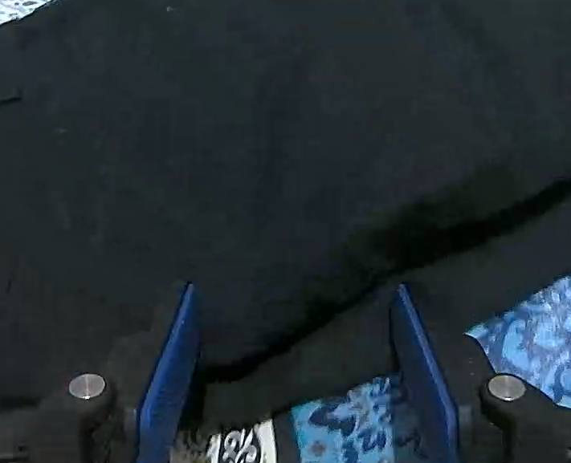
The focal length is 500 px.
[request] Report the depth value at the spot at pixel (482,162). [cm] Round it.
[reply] About 13 centimetres from the camera.
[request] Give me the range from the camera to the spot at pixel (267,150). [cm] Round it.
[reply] It's about 15 centimetres away.
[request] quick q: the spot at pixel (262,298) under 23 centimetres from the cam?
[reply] yes
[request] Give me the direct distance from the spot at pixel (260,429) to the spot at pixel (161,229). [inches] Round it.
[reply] Roughly 3 inches.
